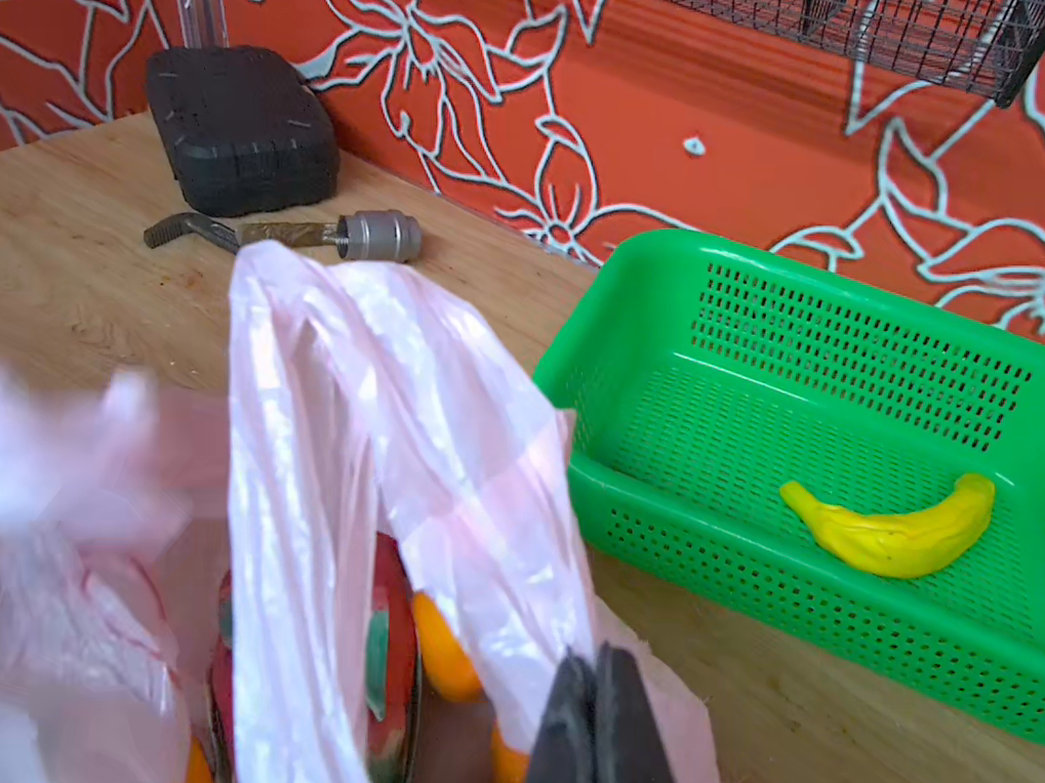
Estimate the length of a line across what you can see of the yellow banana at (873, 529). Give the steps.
Physical span ≈ 11.8 cm
Edge pixels: (811, 532), (987, 524)
Span in the image = √((987 - 811)² + (532 - 524)²) = 176 px
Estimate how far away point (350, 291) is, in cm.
12.0
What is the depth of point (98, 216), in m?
0.609
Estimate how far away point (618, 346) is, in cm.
49.8
